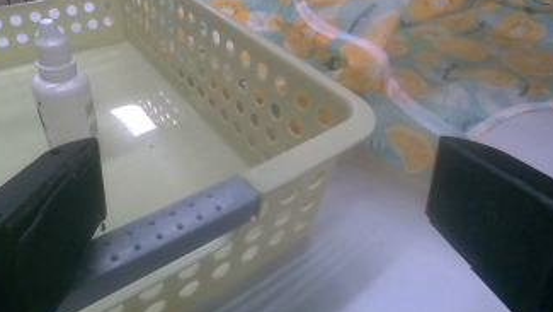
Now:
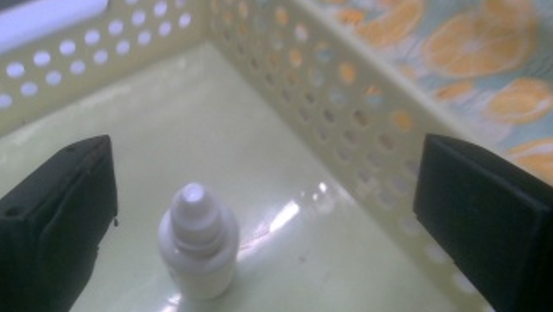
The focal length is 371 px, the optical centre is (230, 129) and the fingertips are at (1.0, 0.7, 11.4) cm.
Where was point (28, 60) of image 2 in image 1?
out of view
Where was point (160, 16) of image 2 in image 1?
[89, 13]
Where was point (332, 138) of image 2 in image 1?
[200, 85]
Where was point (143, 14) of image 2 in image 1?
[76, 9]
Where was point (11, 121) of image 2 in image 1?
out of view
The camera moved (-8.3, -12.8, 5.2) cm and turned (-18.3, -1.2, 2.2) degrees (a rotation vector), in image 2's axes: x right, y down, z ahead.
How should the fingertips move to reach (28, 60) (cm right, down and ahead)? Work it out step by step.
Same point in image 1: out of view, so can't triangulate
Estimated depth ≈ 20.5 cm
Right of the camera ≈ -11.3 cm
Down from the camera ≈ -3.9 cm
Offset = (right, down, depth) - fingertips = (-11.3, -3.9, 20.5) - (1.0, 0.7, 11.4) = (-12.3, -4.6, 9.1) cm
Would the fingertips close on that exact spot? no
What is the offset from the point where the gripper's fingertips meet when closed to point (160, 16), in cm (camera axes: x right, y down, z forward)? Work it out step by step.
Same point in image 1: (89, 13)
Lens distortion: small
With the camera's turn undone = (89, 13) rotated by (18.3, 1.2, -2.2) degrees = (67, -129)
Disparity in y = -129 - 16 = -145 px
Pixels from centre = -129 - 129 = -258 px
Depth = (focal length * move down - pixels from centre * move ahead) / disparity = (371 * (-12.8) - (-258) * 5.2) / (-145) = (-4748.8 - (-1341.6)) / (-145) = -3407.2 / (-145) = 23.5 cm
Right of the camera = (x - centre x) * depth / focal length = (160 - 230) * 23.5 / 371 = -4.4 cm
Down from the camera = (y - centre y) * depth / focal length = (16 - 129) * 23.5 / 371 = -7.2 cm
Offset = (right, down, depth) - fingertips = (-4.4, -7.2, 23.5) - (1.0, 0.7, 11.4) = (-5.4, -7.9, 12.1) cm
Would the fingertips close on that exact spot? no
